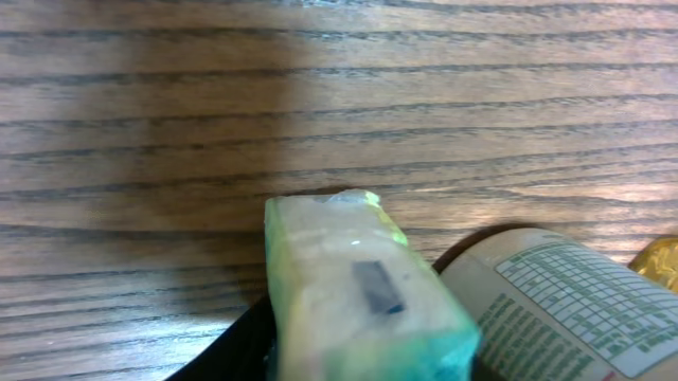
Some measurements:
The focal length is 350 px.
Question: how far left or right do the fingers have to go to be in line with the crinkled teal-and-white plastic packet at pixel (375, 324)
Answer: 7mm to the right

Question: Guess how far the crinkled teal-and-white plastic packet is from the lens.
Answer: 61mm

